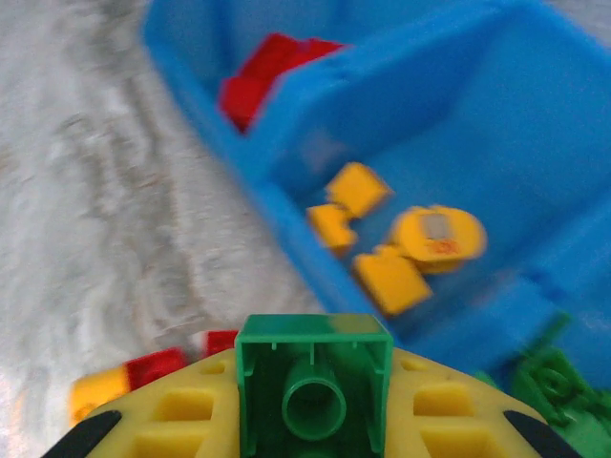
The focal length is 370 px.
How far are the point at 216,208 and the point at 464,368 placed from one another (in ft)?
0.67

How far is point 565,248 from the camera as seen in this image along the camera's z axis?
0.17 metres

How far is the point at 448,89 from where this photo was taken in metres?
0.30

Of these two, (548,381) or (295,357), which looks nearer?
(295,357)

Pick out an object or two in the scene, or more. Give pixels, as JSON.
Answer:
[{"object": "green brick", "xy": [313, 385]}]

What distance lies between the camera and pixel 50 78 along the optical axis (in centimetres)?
32.7

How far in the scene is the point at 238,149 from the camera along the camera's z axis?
0.24 m

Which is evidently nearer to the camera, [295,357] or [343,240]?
[295,357]

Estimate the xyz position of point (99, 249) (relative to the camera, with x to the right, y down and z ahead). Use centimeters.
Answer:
(-14.9, 1.4, 26.6)

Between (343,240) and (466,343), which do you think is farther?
(343,240)

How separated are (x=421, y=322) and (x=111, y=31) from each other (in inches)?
15.20

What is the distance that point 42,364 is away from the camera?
0.23 metres

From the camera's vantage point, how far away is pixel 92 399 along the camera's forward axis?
8.22 inches

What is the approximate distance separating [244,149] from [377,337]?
0.612 ft

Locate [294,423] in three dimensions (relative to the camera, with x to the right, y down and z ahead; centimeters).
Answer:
(-0.2, 3.7, 7.1)

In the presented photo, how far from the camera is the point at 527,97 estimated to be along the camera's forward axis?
0.29 m

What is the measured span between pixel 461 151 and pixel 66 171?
333 millimetres

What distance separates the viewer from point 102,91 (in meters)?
0.33
